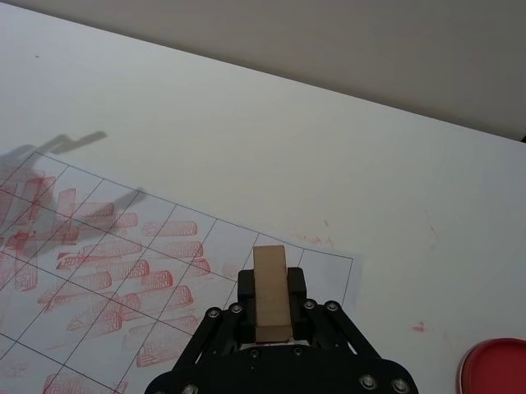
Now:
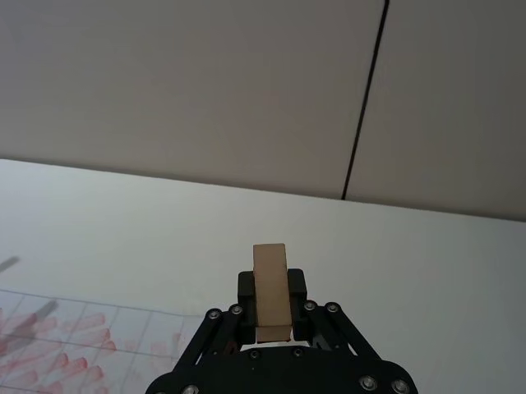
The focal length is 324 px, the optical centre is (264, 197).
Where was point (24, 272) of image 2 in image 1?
[103, 153]
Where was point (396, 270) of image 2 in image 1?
out of view
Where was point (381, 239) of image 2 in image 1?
out of view
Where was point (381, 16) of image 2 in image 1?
out of view
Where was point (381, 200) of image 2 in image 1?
out of view
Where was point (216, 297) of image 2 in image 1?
[346, 233]
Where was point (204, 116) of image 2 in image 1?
out of view
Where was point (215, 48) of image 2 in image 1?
out of view
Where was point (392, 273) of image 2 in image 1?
out of view
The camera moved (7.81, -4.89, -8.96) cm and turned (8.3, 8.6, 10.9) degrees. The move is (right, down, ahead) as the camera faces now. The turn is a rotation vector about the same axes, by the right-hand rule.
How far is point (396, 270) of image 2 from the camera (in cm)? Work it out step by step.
Match in image 1: out of view, so can't triangulate
Estimated depth: about 34.6 cm
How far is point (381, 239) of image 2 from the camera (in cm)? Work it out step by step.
Match in image 1: out of view, so can't triangulate
Estimated depth: about 37.2 cm
